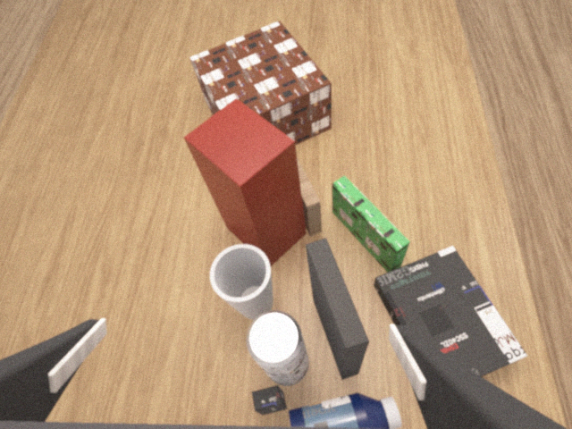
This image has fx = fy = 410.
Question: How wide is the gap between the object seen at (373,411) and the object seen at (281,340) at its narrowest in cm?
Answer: 2.7 centimeters

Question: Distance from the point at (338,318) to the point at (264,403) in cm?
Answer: 14.7 centimeters

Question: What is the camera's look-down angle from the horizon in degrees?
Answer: 60°

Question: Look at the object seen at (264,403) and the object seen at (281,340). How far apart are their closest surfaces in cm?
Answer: 0.6 centimeters

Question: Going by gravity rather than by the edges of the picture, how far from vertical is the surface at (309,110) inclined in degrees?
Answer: 0°

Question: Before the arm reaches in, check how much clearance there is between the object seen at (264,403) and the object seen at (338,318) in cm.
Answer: 6.9 centimeters

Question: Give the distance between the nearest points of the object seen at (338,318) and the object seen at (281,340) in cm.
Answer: 2.9 centimeters

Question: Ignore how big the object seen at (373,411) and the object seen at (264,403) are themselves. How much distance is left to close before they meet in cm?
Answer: 0.6 centimeters

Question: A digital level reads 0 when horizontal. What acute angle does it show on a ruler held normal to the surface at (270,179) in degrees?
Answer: 0°

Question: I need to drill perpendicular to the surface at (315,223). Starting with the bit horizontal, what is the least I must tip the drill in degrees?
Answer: 0°

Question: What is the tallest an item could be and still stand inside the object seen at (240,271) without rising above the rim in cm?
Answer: 10.1 centimeters

